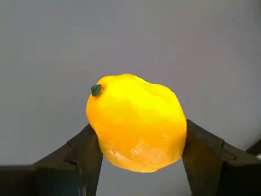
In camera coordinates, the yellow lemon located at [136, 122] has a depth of 8.7 centimeters.
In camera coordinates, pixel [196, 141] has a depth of 8.1 centimeters.
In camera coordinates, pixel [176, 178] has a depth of 23.3 centimeters.
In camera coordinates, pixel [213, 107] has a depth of 24.4 centimeters.
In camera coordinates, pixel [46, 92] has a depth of 19.0 centimeters.
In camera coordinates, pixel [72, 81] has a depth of 19.7 centimeters.
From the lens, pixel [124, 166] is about 8.9 centimeters away.
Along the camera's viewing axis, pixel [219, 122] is 24.7 centimeters out.
